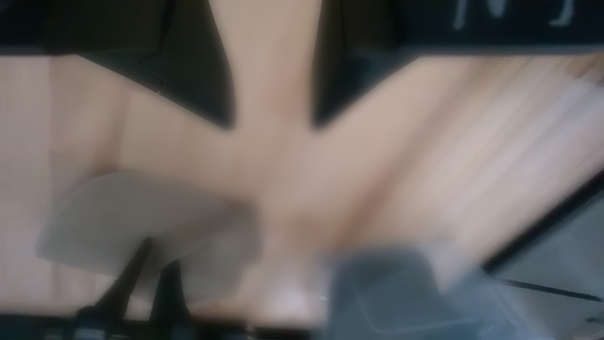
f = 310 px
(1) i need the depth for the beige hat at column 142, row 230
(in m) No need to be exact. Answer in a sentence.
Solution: Seen from the camera, the beige hat at column 142, row 230 lies at a depth of 0.31 metres.
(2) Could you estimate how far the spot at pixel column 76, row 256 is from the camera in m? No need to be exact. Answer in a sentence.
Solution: Relative to the camera, the spot at pixel column 76, row 256 sits at a depth of 0.31 metres.
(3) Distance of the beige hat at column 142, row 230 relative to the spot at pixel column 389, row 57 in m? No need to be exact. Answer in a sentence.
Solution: The spot at pixel column 389, row 57 and the beige hat at column 142, row 230 sit about 0.32 metres from each other.
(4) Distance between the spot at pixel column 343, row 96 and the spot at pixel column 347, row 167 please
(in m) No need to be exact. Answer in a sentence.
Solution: Measured in 3D, the distance from the spot at pixel column 343, row 96 to the spot at pixel column 347, row 167 is 0.24 metres.
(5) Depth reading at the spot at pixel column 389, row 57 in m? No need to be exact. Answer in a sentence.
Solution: In this image, the depth of the spot at pixel column 389, row 57 is roughly 0.06 metres.
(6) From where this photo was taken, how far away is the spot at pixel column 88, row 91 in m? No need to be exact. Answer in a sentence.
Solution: Seen from the camera, the spot at pixel column 88, row 91 lies at a depth of 0.23 metres.
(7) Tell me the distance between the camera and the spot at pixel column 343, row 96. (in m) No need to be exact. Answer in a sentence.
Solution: The camera's distance to the spot at pixel column 343, row 96 comes out to 0.08 metres.
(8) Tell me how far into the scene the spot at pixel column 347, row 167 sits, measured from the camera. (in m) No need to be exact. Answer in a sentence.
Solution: By my estimate, the spot at pixel column 347, row 167 is 0.31 metres from the camera.
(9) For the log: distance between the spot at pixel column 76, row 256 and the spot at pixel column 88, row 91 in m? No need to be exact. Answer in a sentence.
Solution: The 3D distance between the spot at pixel column 76, row 256 and the spot at pixel column 88, row 91 comes to 0.19 metres.
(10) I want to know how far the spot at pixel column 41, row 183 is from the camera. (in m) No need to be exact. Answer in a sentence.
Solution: The spot at pixel column 41, row 183 has a depth from the camera of 0.27 metres.
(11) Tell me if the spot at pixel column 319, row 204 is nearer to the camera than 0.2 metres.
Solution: no
